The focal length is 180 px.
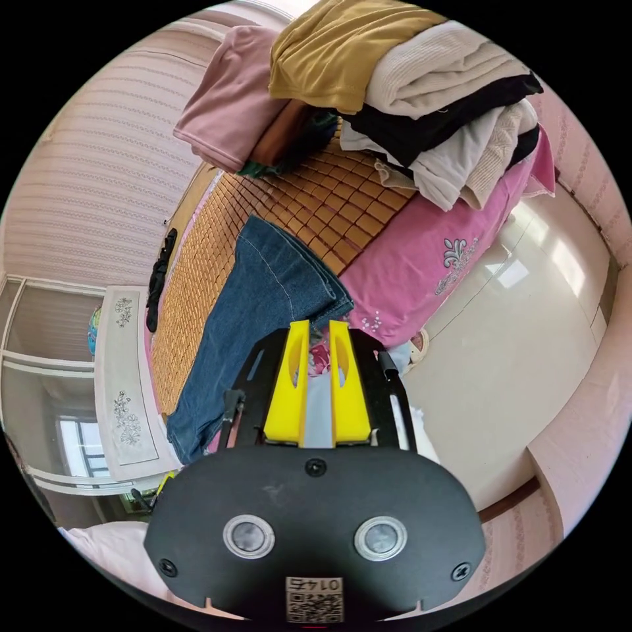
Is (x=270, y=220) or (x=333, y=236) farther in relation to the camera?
(x=270, y=220)

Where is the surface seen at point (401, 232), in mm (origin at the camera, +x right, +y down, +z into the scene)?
(127, -129, 230)

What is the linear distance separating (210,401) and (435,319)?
90.6 cm

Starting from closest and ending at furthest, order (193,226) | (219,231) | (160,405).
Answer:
(219,231) < (193,226) < (160,405)

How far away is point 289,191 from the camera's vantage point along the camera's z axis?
14.60 inches

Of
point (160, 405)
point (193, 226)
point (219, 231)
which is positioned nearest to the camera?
point (219, 231)

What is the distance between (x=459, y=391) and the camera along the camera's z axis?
59.8 cm

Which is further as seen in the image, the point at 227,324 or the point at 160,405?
the point at 160,405

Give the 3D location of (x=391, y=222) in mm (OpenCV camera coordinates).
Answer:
(116, -150, 238)

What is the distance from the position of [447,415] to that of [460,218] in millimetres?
783

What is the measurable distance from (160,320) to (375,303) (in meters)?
1.48

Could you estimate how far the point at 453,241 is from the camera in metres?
0.21

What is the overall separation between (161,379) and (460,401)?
176.2 cm

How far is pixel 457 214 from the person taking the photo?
188mm

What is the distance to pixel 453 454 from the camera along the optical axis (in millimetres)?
552

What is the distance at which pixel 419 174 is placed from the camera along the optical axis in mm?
161

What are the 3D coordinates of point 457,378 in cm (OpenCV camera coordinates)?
(60.3, 23.6, 61.3)

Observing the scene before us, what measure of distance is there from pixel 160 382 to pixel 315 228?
1.49 m

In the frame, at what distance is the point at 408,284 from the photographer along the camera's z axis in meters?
0.24

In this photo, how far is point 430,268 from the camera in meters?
0.23

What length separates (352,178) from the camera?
272 mm

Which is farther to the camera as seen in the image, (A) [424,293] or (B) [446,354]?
(B) [446,354]

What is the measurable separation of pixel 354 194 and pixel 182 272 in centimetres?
90.8
